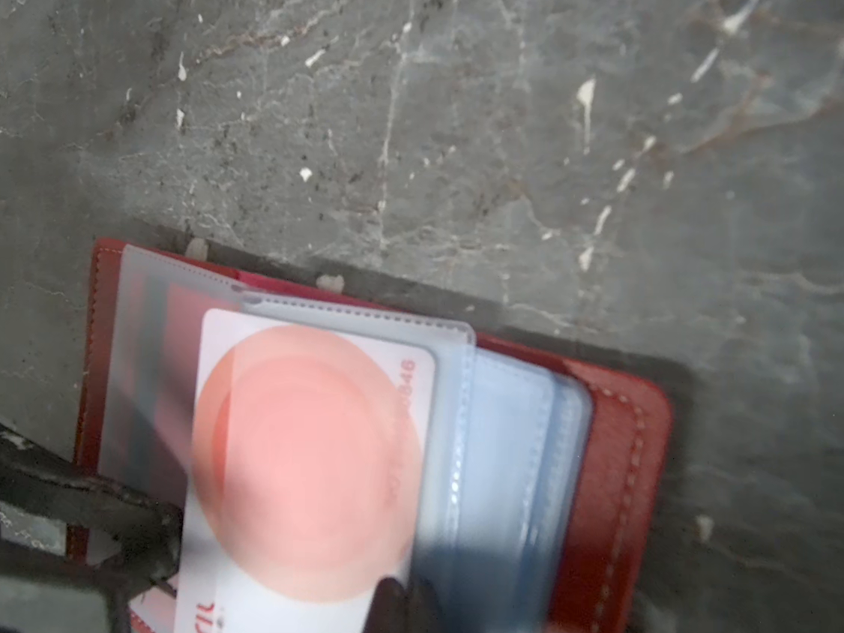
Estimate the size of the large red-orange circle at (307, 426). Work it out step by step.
Physical size ≈ 5.3 cm
Edges: (301, 599), (311, 327)
Size in the image = √((311 - 301)² + (599 - 327)²) = 272 px
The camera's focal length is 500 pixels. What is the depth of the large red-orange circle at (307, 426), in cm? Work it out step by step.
Depth = focal length × physical size / size in the image = 500 × 5.3 / 272 = 9.7 cm
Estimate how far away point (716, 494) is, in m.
0.078
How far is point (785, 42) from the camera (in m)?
0.074
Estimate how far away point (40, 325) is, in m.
0.195
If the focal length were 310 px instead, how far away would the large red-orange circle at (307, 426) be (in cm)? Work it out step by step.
Depth = focal length × physical size / size in the image = 310 × 5.3 / 272 = 6.0 cm
